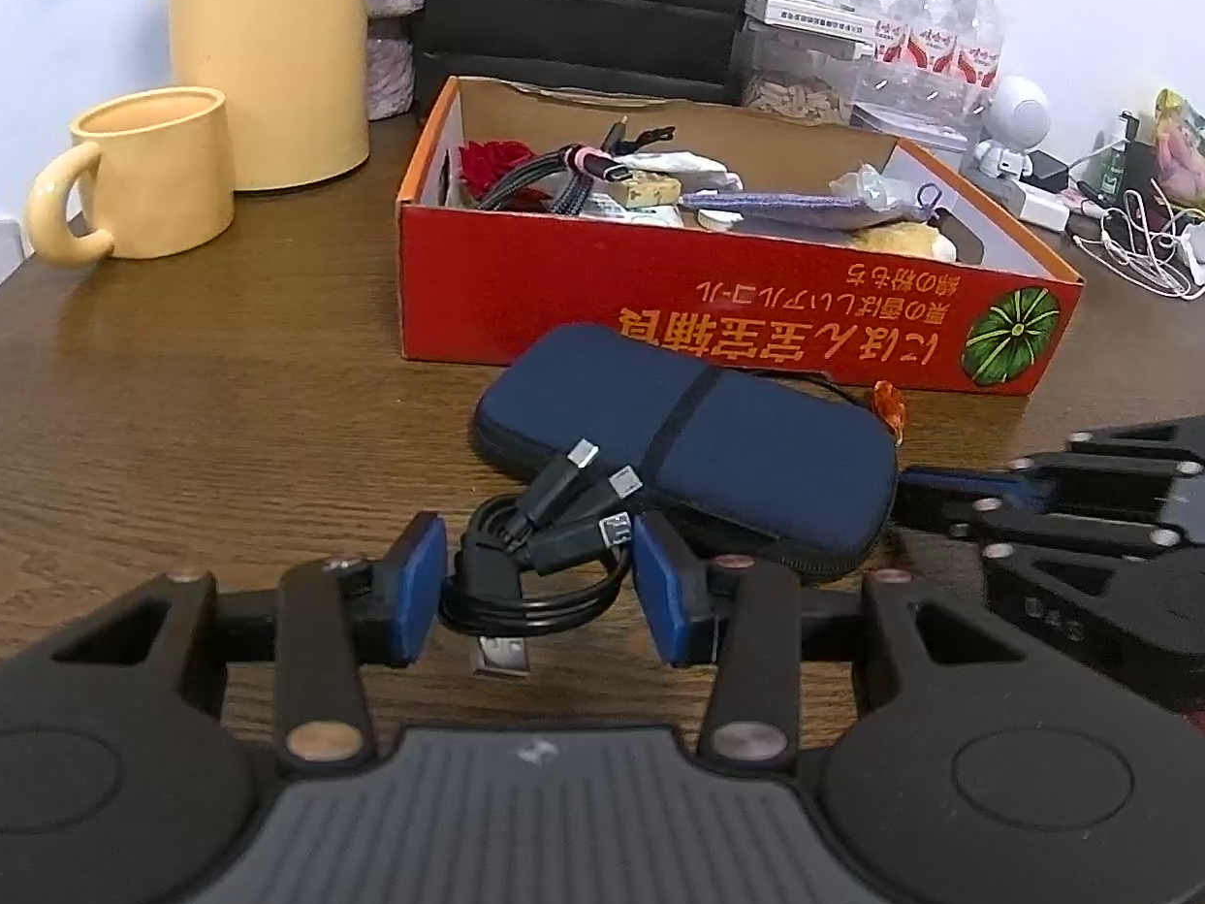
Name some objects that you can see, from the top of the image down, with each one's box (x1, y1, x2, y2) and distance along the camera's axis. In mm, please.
clear plastic container: [734, 18, 865, 124]; 561 mm
red cardboard box: [396, 79, 1081, 395]; 285 mm
yellow mug: [24, 87, 234, 267]; 342 mm
navy blue zipper case: [471, 324, 897, 582]; 217 mm

